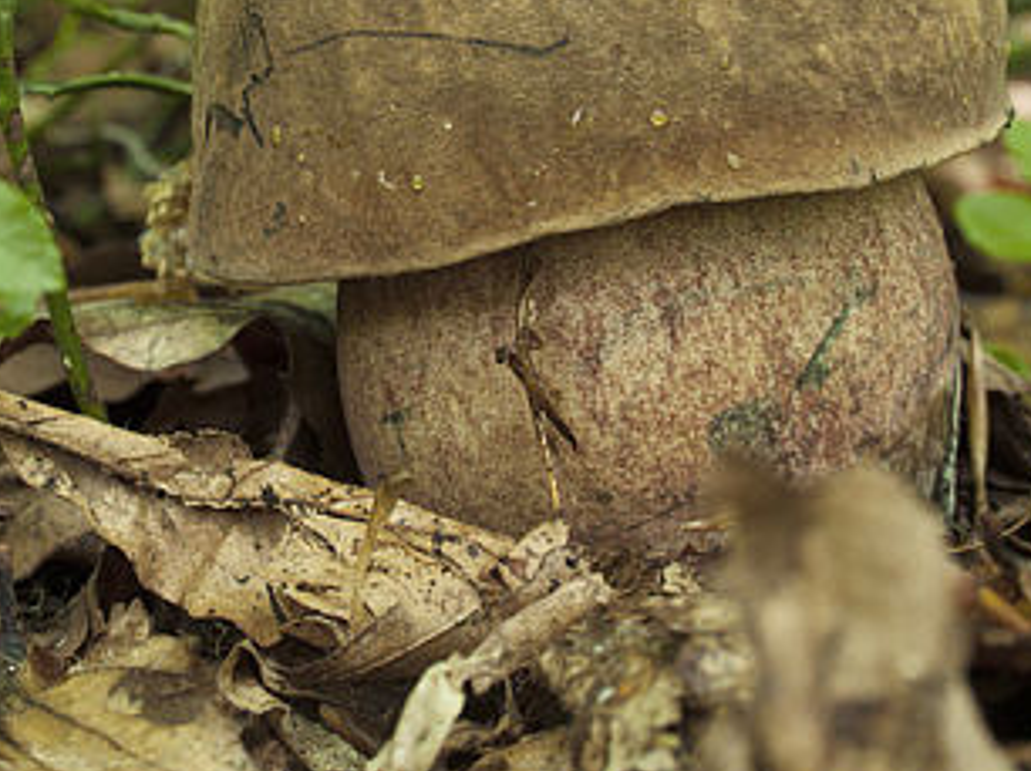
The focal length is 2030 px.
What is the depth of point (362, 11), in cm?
23.7
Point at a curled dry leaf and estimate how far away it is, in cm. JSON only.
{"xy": [281, 543], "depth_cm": 24.3}
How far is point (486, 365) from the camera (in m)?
0.25
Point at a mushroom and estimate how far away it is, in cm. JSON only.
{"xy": [608, 95], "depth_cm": 22.7}
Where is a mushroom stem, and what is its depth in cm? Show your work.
Position in the image: (658, 365)
Edge pixels: (348, 419), (955, 311)
Size in pixels = √((955 − 348)² + (419 − 311)²) = 617 px
Actual size ≈ 7.5 cm
Depth = focal length × actual size / size in pixels = 2030 × 7.5 / 617 = 24.7 cm
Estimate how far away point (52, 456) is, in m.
0.25
